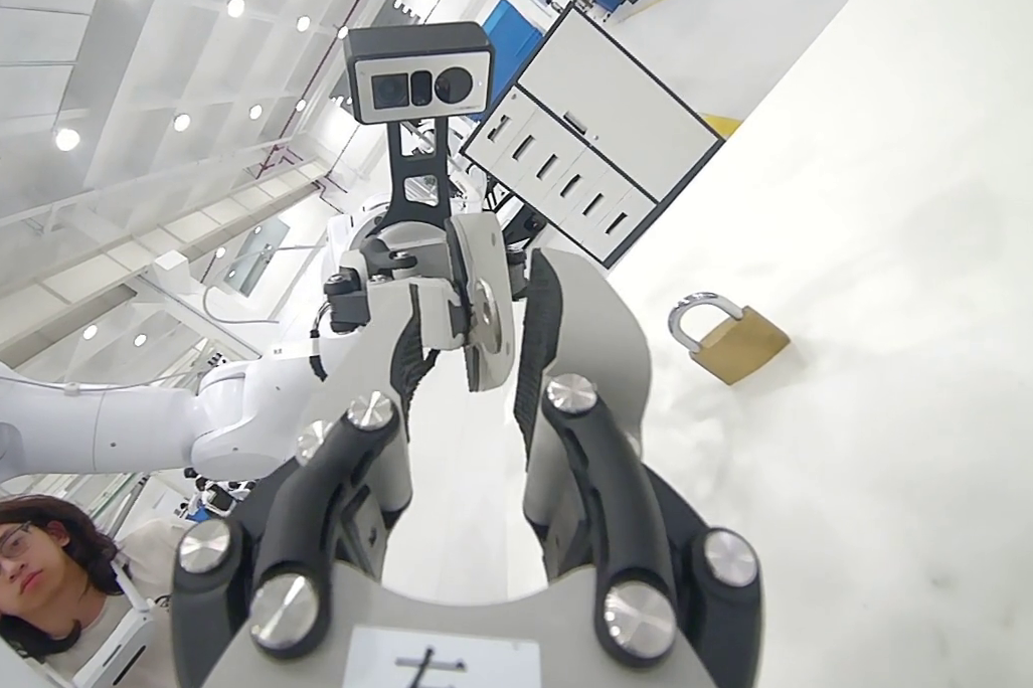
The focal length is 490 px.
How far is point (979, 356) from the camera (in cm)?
17.4
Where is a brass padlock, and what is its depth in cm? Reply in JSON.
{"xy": [733, 340], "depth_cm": 27.6}
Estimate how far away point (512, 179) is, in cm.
208.0
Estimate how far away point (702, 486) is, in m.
0.26
